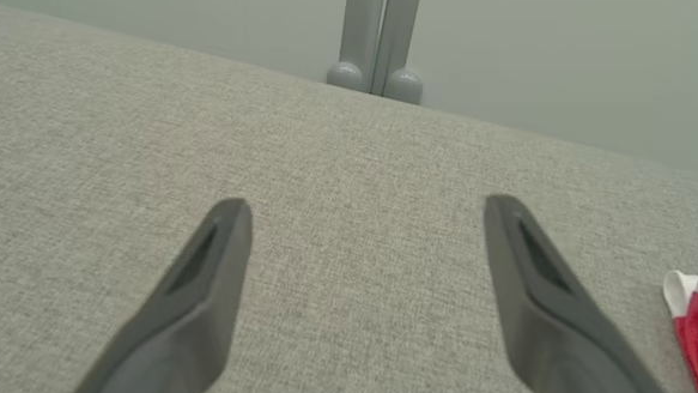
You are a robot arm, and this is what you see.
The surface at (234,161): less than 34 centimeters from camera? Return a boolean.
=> true
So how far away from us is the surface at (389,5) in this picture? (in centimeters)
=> 52.6 centimeters
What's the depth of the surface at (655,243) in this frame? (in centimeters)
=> 22.7 centimeters
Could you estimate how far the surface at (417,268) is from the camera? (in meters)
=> 0.193 meters
